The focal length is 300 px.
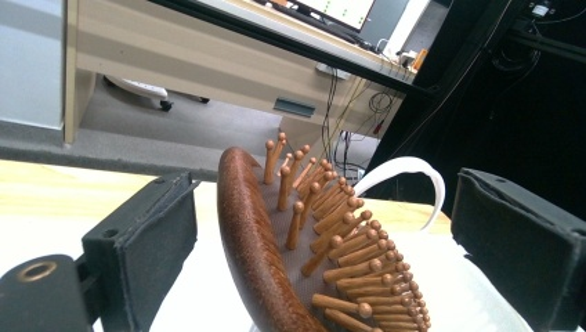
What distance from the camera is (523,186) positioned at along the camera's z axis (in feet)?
3.823

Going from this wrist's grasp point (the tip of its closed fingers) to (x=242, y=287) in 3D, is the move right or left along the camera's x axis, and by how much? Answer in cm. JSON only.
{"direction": "left", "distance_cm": 2.2}

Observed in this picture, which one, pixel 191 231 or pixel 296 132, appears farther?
pixel 296 132

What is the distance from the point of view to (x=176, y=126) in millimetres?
1605

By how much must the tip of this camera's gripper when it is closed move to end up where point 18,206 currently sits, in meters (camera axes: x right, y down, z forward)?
(-0.233, 0.027, 0.128)

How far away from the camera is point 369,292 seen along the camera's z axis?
0.258 feet

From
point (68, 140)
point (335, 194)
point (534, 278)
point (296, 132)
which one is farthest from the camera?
point (296, 132)

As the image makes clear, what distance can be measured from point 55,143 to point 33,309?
1406 mm

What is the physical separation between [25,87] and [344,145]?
1463 millimetres

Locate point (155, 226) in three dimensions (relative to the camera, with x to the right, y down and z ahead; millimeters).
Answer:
(-32, 14, 69)

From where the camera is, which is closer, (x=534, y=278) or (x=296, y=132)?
(x=534, y=278)

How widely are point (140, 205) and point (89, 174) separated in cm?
28.6

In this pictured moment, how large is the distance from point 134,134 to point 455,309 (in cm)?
145.4

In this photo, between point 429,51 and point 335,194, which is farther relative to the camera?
point 429,51

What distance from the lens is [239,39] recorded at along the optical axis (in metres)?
1.167

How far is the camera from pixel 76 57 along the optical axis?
1.041m

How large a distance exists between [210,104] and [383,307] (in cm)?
205.3

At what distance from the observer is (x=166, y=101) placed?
5.511 feet

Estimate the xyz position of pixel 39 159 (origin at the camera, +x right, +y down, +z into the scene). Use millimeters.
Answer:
(-908, -20, 1063)

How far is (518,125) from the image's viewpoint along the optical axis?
3.913 feet

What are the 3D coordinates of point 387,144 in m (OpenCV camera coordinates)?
(0.442, -0.097, 1.389)

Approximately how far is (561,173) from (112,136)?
1.797m

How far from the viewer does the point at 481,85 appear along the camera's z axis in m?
1.234

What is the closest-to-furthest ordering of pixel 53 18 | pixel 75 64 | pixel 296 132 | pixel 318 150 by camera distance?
pixel 53 18 < pixel 75 64 < pixel 318 150 < pixel 296 132

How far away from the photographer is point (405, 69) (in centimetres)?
149.1

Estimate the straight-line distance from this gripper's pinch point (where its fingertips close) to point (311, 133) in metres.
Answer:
1.591

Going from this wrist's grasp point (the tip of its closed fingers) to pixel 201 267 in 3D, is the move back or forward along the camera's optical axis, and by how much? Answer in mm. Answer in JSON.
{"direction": "forward", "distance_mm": 131}
